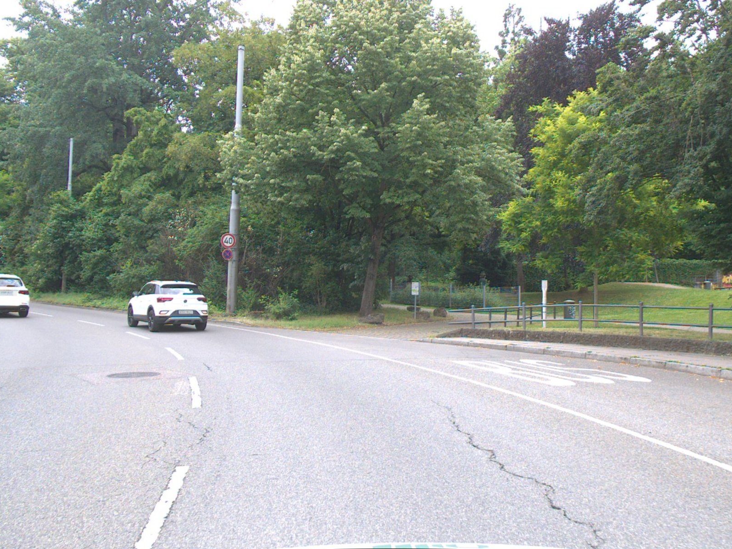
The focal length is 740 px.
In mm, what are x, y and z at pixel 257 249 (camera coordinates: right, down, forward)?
(-4918, -1076, 33753)

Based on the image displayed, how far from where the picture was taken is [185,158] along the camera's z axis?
115ft

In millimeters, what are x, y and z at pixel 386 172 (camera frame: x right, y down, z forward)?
(772, -3575, 27198)

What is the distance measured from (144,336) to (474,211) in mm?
12591

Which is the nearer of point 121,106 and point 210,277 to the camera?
point 210,277

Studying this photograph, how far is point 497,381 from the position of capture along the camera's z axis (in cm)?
1145

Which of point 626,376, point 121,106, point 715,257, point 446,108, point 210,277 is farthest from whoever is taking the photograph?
point 121,106

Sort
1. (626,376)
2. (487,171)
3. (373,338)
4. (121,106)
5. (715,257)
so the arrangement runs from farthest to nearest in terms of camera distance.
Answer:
(121,106)
(487,171)
(373,338)
(715,257)
(626,376)

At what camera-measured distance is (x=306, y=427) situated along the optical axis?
25.7 ft

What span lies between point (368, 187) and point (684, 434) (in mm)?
20924

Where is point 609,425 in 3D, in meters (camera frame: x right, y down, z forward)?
(2.55, 1.51, 7.68)

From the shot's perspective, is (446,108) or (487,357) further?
(446,108)

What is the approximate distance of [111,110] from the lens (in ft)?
186

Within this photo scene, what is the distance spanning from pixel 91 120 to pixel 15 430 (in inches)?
1823

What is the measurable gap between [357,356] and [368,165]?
1266cm

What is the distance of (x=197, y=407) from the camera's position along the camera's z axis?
30.2ft

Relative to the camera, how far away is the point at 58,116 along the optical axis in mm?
48030

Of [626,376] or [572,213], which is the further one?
[572,213]

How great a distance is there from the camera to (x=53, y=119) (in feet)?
174

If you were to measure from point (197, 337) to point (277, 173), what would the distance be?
23.9 feet

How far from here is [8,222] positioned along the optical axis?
206 ft

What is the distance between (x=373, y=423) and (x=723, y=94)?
12.7 metres

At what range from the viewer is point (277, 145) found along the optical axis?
26898 millimetres
